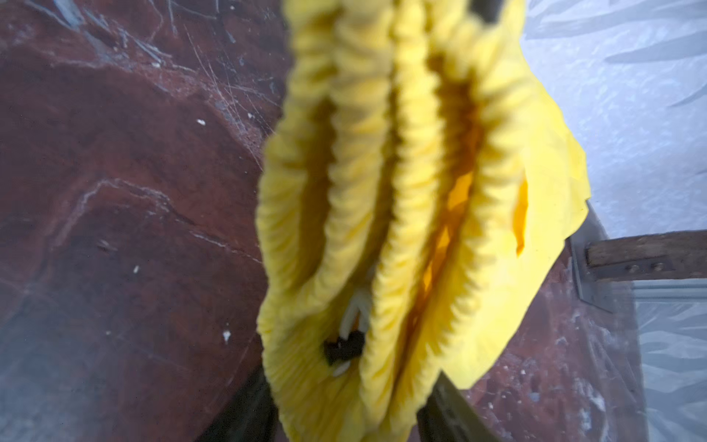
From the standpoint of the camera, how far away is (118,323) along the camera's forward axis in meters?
0.09

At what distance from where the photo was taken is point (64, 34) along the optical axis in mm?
104

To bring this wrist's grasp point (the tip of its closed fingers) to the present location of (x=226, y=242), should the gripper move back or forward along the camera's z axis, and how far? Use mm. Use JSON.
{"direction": "forward", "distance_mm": 25}

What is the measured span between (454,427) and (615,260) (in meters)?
0.47

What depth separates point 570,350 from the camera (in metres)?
0.30

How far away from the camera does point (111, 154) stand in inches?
4.08

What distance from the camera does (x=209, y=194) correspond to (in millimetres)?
121

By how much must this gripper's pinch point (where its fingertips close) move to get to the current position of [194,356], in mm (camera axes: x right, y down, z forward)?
(-65, 2, 9)

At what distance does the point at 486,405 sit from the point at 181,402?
21.4 cm

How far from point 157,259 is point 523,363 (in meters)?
0.30

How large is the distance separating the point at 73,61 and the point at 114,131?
0.03 metres

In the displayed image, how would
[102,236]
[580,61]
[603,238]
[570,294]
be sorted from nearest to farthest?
[102,236] → [570,294] → [580,61] → [603,238]

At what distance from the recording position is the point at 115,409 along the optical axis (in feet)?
0.29

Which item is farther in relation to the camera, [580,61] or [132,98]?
[580,61]

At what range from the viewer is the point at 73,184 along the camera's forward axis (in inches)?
3.77

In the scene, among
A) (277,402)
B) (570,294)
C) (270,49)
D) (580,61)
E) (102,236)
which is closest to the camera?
(277,402)

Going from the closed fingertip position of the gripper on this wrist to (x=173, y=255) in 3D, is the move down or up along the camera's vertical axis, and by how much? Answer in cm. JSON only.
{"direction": "up", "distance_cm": 3.7}

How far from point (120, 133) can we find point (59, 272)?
56 mm

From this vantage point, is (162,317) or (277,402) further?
(162,317)

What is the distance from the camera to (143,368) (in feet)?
0.31

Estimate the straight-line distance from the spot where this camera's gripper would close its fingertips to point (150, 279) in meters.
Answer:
0.09

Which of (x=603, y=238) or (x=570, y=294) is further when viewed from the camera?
(x=603, y=238)

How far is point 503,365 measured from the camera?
0.22 meters

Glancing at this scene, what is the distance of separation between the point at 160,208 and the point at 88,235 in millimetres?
24

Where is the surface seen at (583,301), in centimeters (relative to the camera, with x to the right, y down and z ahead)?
(33.5, 10.4, 35.0)

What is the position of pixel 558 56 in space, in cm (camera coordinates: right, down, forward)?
(34.5, -25.2, 40.2)

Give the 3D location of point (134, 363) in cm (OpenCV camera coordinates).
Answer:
(-8.1, 5.0, 9.4)
